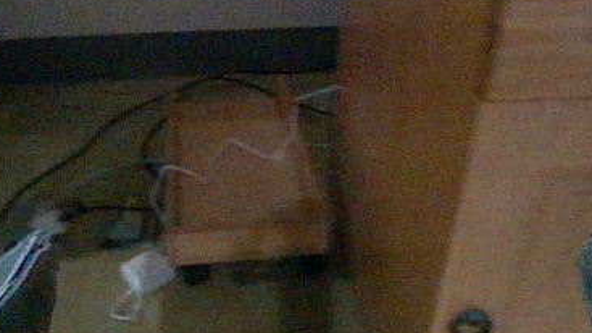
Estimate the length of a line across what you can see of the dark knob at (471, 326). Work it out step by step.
Actual size ≈ 3.8 cm
Edges: (450, 326), (491, 326)
Size in the image = 491 - 450 = 41 px
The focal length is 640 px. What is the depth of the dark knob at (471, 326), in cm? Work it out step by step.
Depth = focal length * actual size / size in the image = 640 * 3.8 / 41 = 59.3 cm
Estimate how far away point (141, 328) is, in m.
0.90
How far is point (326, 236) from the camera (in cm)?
93.3
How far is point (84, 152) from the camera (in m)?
1.23
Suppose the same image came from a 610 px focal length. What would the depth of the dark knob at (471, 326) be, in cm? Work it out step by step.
Depth = focal length * actual size / size in the image = 610 * 3.8 / 41 = 56.5 cm
